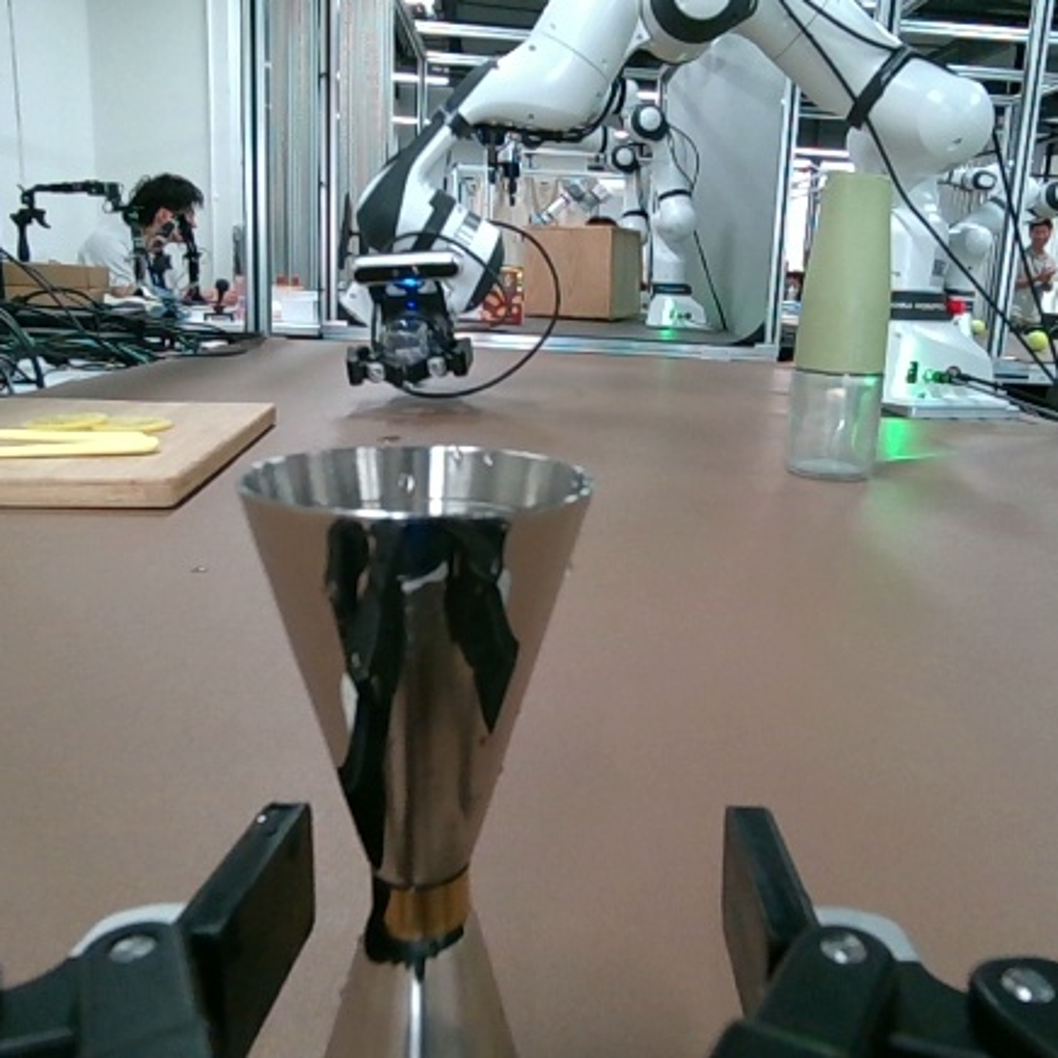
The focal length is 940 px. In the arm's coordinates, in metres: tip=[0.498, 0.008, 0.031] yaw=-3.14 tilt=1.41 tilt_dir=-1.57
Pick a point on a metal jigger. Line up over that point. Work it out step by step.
Metal jigger: at (416, 561)
Going straight down, the gripper lands at: (518, 841)
Gap right in the picture ≈ -0.010 m
Gap up in the picture ≈ -0.039 m, after correcting for the viewing angle (in raw pixels, the point is above the landing spot)
Picture right, in the arm's axes = (cos(yaw), sin(yaw)) = (cos(-3.14), sin(-3.14)) = (-1.000, -0.002)
Picture up, in the arm's axes = (-sin(yaw), cos(yaw)) = (0.002, -1.000)
Move = gap right × picture right + gap up × picture up = -0.010 × (-1.000, -0.002) + (-0.039) × (0.002, -1.000) = (0.010, 0.039) m
New position = tip + move = (0.498, 0.008) + (0.010, 0.039) = (0.508, 0.047) m
Length of the move = √(0.010² + 0.039²) = 0.040 m
Lined up before the move (within 0.02 m)? 0.040 ≥ 0.02, so no
